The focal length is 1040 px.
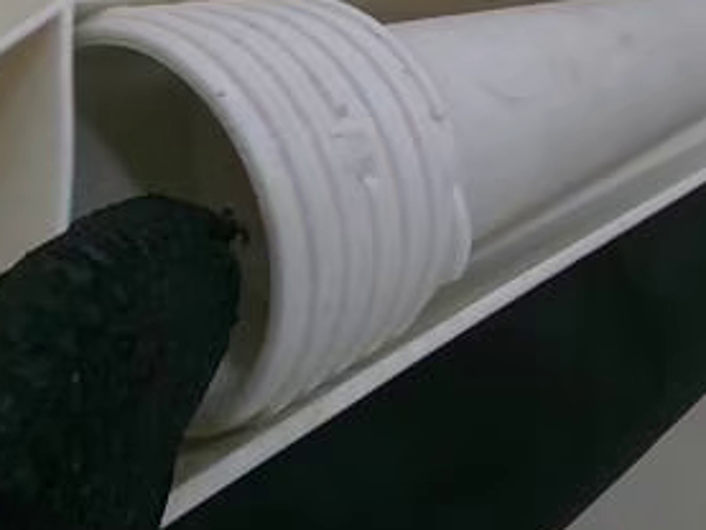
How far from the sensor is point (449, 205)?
0.113 metres

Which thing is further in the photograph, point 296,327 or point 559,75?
point 559,75

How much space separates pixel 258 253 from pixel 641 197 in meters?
0.096

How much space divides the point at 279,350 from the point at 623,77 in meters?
0.078

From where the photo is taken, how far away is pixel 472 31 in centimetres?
13.0

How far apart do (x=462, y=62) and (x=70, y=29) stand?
0.159 ft

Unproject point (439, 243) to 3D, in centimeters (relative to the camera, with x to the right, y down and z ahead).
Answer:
(1.0, -0.2, 11.3)

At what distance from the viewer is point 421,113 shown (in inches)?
4.34

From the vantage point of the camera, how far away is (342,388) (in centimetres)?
11.4

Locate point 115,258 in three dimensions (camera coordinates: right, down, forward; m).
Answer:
(-0.018, -0.001, 0.081)

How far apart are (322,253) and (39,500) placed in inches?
1.58

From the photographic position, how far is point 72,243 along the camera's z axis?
82mm

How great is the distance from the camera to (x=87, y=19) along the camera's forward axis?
3.82 inches

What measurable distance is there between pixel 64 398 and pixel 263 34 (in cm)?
4.6

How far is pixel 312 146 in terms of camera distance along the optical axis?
98mm

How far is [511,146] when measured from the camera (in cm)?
12.7

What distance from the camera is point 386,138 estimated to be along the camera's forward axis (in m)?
0.106

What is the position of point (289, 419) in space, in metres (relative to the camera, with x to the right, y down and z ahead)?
(-0.006, 0.015, 0.109)

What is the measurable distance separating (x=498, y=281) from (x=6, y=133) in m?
0.066
